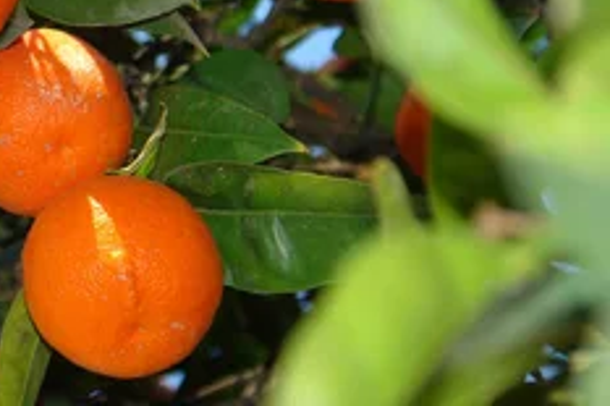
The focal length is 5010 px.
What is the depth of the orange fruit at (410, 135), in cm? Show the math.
Edges: (418, 96), (409, 173)
Physical size ≈ 3.1 cm
Size in the image = √((418 - 409)² + (173 - 96)²) = 78 px
Distance from the camera = focal length · physical size / size in the image = 5010 · 3.1 / 78 = 199.1 cm
